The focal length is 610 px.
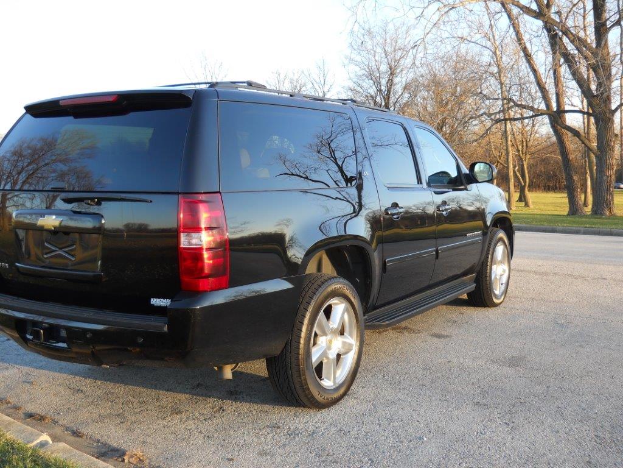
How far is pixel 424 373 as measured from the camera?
442 centimetres

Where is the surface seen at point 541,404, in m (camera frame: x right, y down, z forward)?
(1.44, 1.06, 3.82)

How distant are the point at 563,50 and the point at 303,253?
61.8 ft

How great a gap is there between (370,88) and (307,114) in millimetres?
31730

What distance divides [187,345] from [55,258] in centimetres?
95

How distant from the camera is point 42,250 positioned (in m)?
3.43

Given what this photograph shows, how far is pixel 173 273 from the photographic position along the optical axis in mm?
3082

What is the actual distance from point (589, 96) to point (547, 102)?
1840mm

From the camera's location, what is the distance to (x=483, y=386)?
414 centimetres

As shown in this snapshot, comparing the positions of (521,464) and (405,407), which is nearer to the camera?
(521,464)

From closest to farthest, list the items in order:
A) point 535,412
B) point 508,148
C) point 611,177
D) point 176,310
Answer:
point 176,310, point 535,412, point 611,177, point 508,148

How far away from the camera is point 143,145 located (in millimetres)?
3264

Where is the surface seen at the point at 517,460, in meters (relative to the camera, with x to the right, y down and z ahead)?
(1.04, 1.14, 3.08)

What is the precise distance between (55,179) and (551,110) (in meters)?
22.1

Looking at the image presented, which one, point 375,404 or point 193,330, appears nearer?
point 193,330

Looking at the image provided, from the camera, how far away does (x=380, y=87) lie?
34.4m

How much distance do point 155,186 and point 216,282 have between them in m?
0.58

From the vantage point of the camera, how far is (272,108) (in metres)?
3.77

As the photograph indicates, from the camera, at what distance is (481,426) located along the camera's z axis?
11.5 ft

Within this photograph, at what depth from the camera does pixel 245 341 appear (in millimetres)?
3299

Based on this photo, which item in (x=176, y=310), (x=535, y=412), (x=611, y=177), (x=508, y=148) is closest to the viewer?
(x=176, y=310)

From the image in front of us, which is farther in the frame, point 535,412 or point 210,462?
point 535,412

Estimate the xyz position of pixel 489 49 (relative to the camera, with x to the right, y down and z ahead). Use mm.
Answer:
(6081, -6289, 20891)
